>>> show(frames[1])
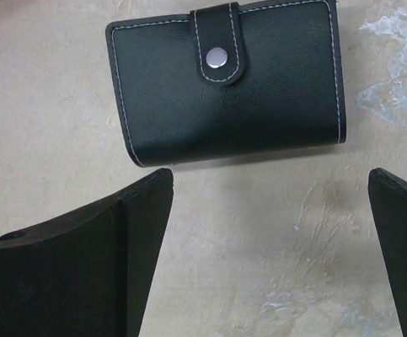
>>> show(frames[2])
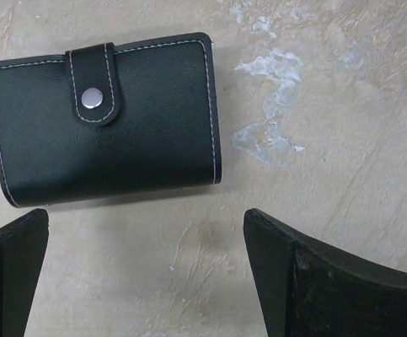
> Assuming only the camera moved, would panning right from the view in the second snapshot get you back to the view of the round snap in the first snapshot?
no
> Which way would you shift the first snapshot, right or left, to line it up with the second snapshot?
left
